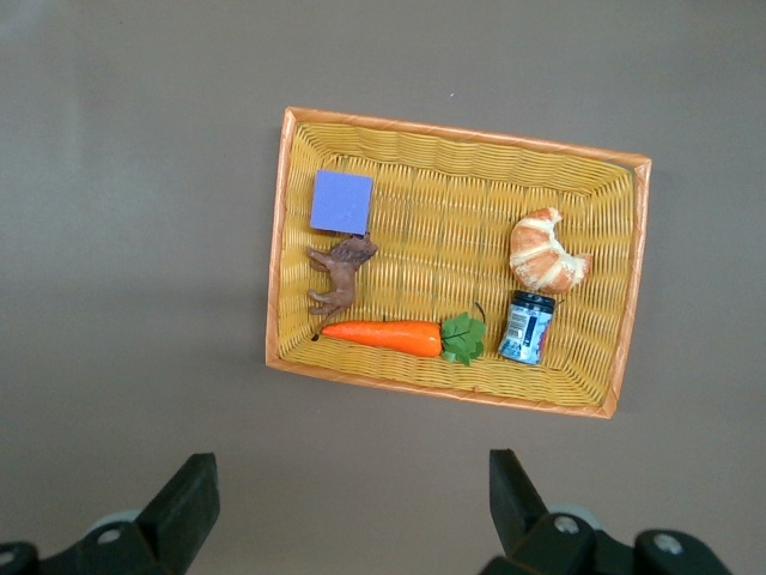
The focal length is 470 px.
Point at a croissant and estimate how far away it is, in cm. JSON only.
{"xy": [543, 266], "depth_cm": 50.2}
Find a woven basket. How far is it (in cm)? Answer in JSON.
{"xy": [453, 188], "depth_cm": 54.5}
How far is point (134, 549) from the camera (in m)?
0.098
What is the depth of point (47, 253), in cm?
57.1
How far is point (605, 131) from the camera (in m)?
0.539
